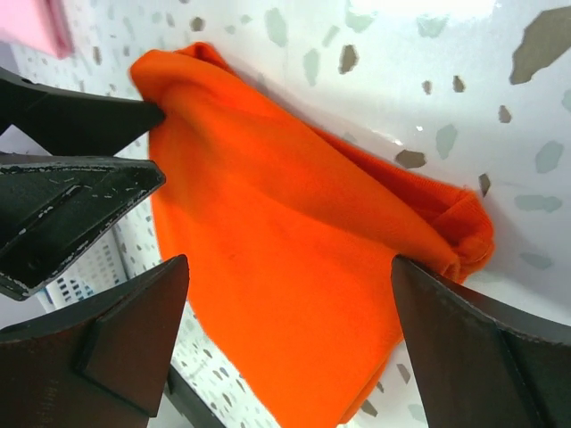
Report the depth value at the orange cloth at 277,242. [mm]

Approx. 200 mm

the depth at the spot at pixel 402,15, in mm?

Approx. 131 mm

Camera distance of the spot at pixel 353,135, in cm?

Approx. 17 cm

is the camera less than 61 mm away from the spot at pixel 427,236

No

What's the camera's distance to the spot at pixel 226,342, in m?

Approx. 0.27 m

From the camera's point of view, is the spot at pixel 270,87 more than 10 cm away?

Yes

